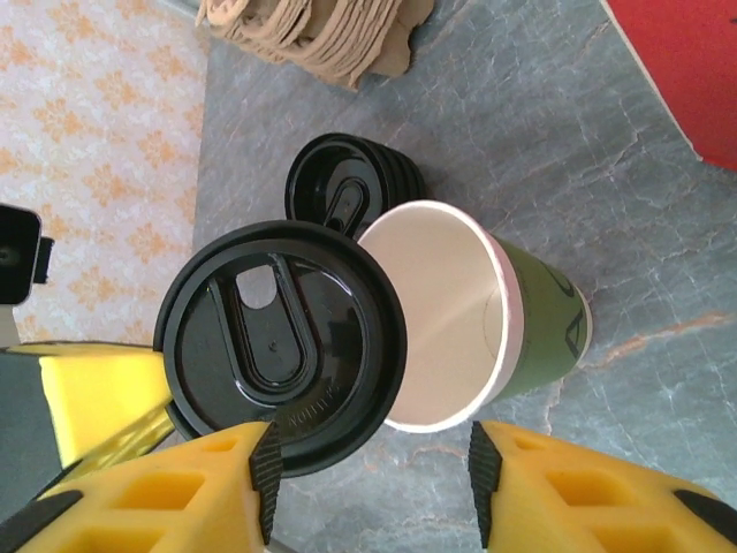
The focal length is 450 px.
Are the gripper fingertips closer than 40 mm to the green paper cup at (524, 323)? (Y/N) N.
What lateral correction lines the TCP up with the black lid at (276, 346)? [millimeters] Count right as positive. -31
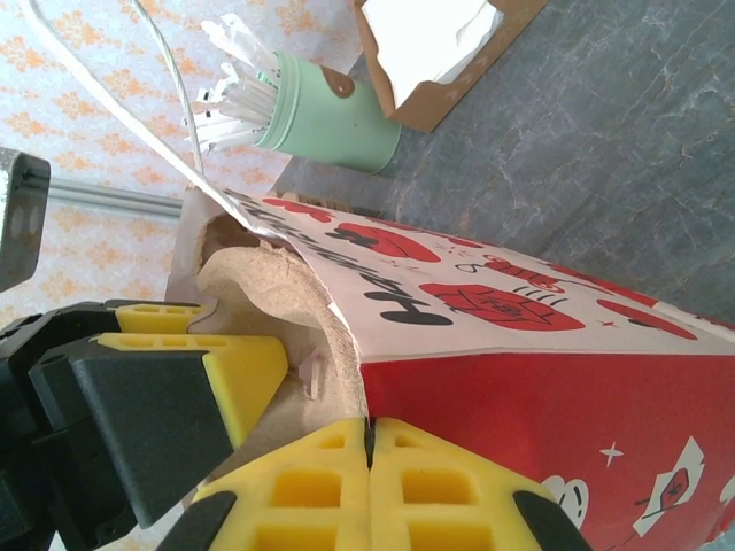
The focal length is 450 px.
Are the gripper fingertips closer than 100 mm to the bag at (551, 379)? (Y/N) Y.
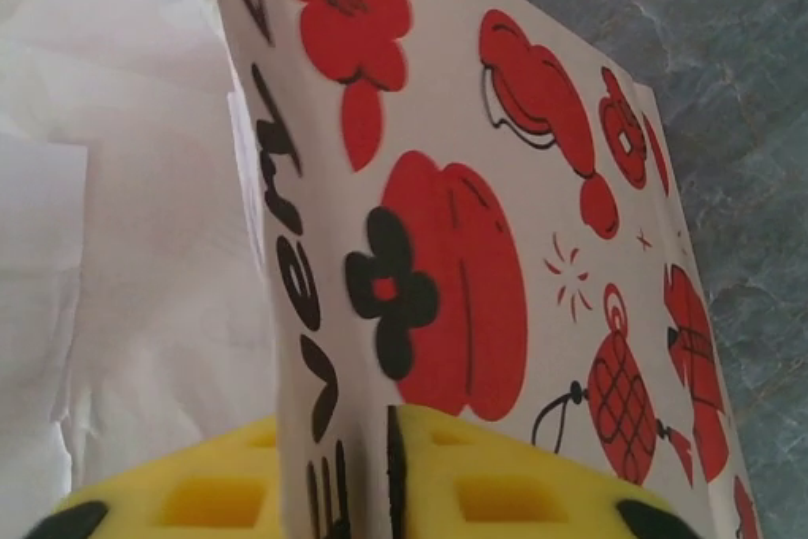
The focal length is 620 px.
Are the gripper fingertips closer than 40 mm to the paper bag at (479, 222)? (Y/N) N.
